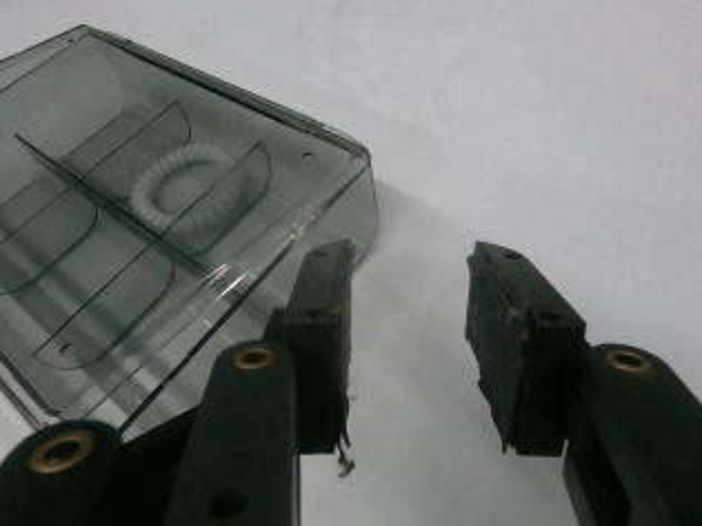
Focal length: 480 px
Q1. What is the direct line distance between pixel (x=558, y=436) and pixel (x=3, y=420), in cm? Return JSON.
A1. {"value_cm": 20}

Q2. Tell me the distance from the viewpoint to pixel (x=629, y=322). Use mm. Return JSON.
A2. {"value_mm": 166}

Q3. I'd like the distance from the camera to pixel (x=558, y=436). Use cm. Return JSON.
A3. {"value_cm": 8}

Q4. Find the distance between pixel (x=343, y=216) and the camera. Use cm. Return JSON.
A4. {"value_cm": 17}

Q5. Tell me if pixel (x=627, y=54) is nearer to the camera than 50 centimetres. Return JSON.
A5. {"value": true}

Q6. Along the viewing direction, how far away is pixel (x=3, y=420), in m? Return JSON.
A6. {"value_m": 0.19}

